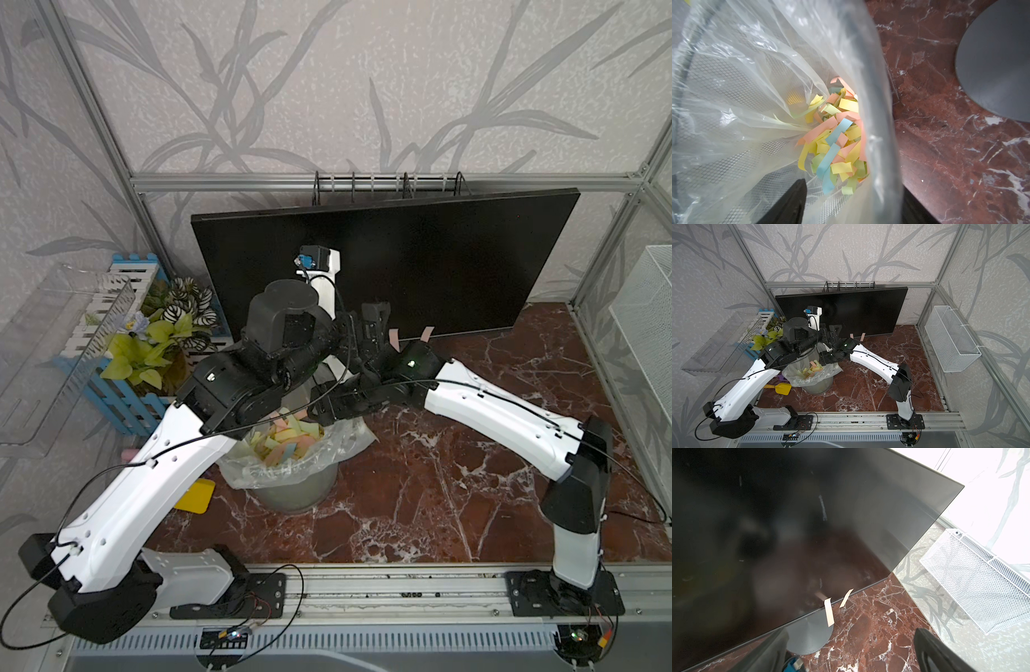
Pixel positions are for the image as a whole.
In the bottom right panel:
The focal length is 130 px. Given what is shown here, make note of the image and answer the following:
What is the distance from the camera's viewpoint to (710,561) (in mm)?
117

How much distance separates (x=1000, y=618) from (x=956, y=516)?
406 mm

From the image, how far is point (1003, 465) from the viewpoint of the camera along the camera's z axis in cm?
47.6

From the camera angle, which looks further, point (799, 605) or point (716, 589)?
point (799, 605)

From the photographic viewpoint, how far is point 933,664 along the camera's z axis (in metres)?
0.08

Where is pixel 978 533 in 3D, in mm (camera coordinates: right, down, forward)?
(524, -100, 548)

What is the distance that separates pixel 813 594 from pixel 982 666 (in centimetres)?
79.9

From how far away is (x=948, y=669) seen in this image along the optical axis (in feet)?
0.21

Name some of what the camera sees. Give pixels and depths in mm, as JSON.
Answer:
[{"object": "grey disc stand", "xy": [809, 639], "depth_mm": 460}]

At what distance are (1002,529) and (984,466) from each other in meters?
0.24

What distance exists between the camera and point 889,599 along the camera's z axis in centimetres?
71.0

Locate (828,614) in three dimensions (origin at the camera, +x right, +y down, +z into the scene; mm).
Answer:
(-61, 135, 353)

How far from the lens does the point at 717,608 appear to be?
6.30 inches

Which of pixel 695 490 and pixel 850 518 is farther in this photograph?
pixel 850 518

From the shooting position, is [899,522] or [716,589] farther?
[899,522]

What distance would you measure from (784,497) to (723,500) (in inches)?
1.59

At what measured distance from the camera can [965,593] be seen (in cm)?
59.0

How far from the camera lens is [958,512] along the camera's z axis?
60.0 centimetres
